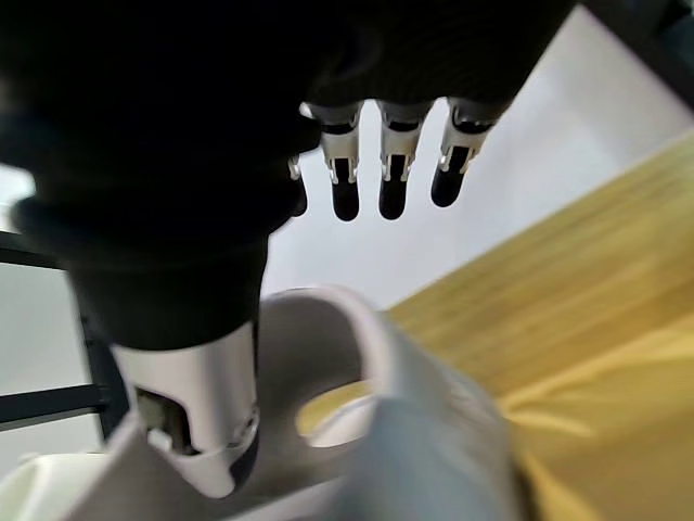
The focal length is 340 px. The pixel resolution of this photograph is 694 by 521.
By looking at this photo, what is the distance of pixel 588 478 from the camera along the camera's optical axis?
136mm

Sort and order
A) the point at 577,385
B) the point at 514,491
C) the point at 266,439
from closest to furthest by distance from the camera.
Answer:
the point at 514,491
the point at 266,439
the point at 577,385

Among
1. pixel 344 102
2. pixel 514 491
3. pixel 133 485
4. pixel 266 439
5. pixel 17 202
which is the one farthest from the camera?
pixel 266 439

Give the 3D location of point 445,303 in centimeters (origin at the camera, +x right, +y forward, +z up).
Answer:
(7.5, 22.3, -1.6)

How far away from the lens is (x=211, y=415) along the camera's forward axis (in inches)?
2.53

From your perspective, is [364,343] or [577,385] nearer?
[364,343]

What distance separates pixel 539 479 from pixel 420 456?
0.10 m

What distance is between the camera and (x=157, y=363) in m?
0.06

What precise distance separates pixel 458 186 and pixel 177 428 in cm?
13.2

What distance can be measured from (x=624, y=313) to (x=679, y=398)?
0.06 meters

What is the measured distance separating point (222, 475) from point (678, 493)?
14.6 cm

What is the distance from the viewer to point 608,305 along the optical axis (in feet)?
0.62

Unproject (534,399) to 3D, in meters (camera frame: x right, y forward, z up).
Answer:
(0.113, 0.190, -0.067)

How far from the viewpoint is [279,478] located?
0.14m

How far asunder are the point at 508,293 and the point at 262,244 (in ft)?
0.63

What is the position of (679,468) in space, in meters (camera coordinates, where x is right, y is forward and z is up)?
(0.121, 0.115, -0.066)

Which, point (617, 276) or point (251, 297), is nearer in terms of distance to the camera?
point (251, 297)

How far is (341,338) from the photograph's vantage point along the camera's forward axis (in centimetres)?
14.1

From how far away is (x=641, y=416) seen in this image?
0.14 m

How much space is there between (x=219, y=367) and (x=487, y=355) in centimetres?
18.9

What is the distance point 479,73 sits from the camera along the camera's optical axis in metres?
0.07

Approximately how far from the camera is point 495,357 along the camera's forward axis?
0.20 m

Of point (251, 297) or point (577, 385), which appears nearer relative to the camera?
point (251, 297)
